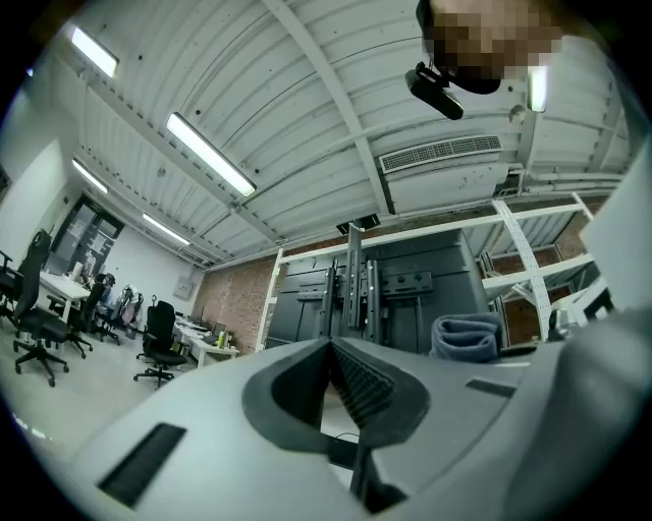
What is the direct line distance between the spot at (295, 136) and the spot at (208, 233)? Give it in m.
About 3.13 meters.
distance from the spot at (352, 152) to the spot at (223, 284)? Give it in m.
About 3.96 meters.
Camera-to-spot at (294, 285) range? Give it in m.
About 1.02 meters.
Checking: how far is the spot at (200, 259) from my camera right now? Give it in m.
About 4.08 meters.
